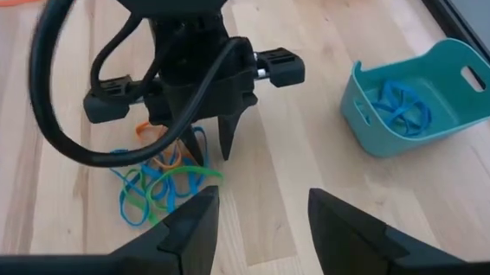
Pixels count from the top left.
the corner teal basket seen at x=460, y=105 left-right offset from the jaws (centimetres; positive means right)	24.9
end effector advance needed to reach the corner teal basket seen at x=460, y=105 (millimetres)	229
